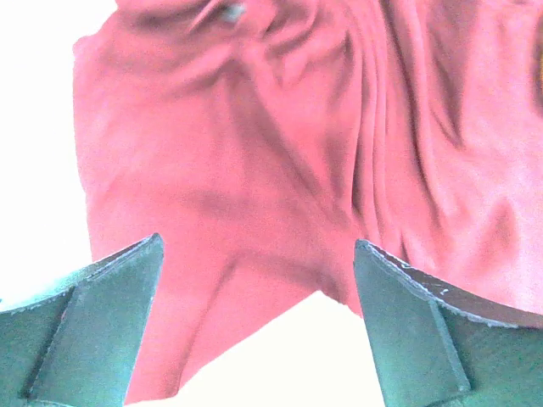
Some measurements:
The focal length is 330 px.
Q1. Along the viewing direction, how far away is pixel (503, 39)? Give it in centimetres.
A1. Approximately 27.2 centimetres.

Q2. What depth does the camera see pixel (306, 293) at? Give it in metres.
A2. Approximately 0.289 metres.

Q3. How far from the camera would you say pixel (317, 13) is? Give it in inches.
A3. Approximately 9.0 inches.

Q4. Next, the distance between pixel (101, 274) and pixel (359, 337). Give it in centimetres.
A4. Approximately 28.1 centimetres.

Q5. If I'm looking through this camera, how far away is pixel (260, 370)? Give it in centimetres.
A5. Approximately 29.9 centimetres.

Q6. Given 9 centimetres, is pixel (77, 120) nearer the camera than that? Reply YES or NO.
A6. NO.

